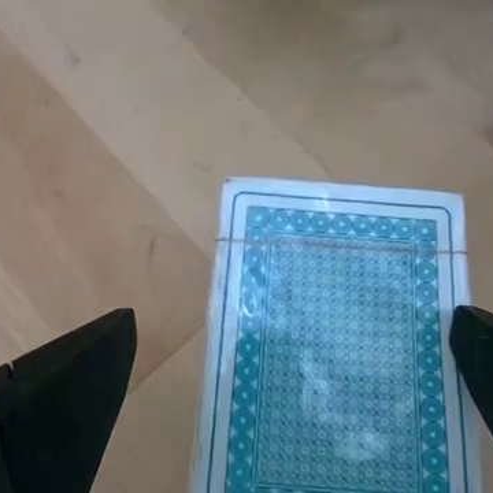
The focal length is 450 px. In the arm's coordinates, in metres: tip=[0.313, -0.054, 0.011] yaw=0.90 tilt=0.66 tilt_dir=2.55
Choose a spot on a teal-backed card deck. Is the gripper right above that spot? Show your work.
Teal-backed card deck: pixel (337, 341)
Where the gripper would land: (291, 330)
Gap right in the image ≈ 0.012 m
Gap up in the image ≈ -0.003 m
Image right, in the arm's axes = (cos(yaw), sin(yaw)) = (cos(0.90), sin(0.90)) = (0.622, 0.783)
Image up, in the arm's axes = (-sin(yaw), cos(yaw)) = (-0.783, 0.622)
Move = gap right * image right + gap up * image up = 0.012 * (0.622, 0.783) + (-0.003) * (-0.783, 0.622) = (0.010, 0.008) m
Goal = tip + move = (0.313, -0.054) + (0.010, 0.008) = (0.323, -0.046) m
Length of the move = sqrt(0.010^2 + 0.008^2) = 0.013 m
Lined up (within 0.02 m)? 0.013 < 0.02, so yes
